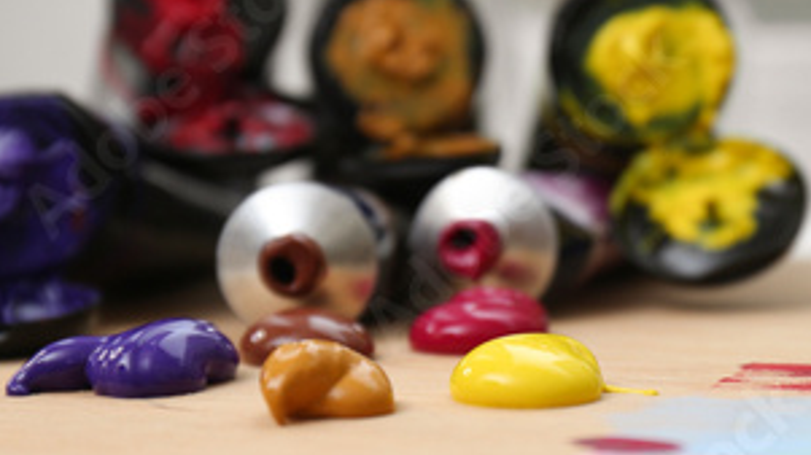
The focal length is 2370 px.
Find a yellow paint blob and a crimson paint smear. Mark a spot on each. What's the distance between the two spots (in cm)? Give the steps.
Yellow paint blob: pixel (532, 375), depth ≈ 33.7 cm
Crimson paint smear: pixel (626, 445), depth ≈ 31.2 cm
Gap across the image ≈ 1.5 cm
Depth gap = 33.7 - 31.2 = 2.5 cm
Distance = √(gap across the image² + depth gap²) = √(1.5² + 2.5²) = 2.9 cm
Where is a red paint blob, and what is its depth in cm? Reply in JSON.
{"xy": [475, 321], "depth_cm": 38.2}
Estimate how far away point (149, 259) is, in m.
0.436
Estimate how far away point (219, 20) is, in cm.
45.2
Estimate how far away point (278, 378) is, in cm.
32.8
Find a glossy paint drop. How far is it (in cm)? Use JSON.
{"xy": [133, 362], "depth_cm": 35.1}
